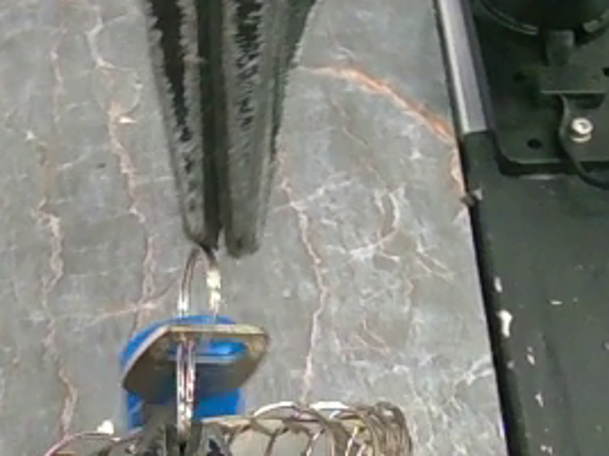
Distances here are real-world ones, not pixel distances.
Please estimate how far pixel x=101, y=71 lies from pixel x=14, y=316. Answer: around 0.141 meters
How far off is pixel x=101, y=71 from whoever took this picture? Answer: around 0.439 meters
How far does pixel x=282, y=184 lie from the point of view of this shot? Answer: around 0.400 meters
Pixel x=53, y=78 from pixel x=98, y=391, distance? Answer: around 0.173 meters
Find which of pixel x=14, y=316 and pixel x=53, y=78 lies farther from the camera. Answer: pixel x=53, y=78
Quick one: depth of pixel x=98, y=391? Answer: around 0.338 meters
